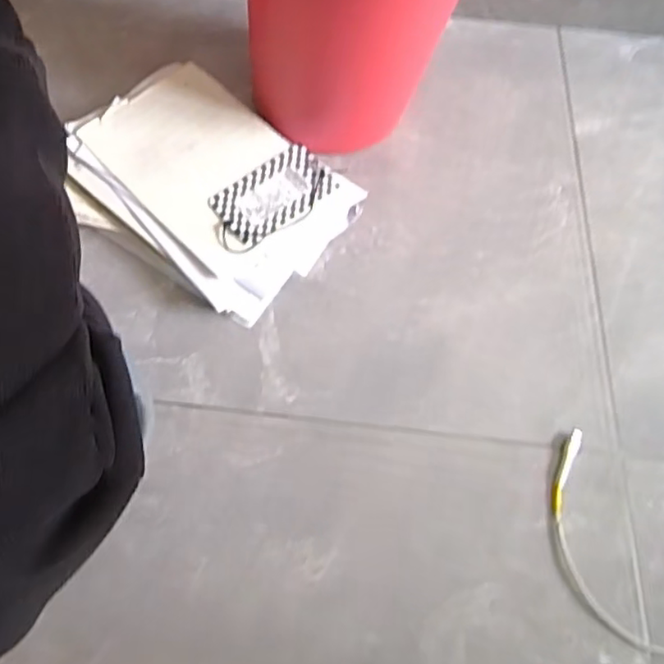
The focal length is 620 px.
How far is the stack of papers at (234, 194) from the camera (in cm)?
70.9
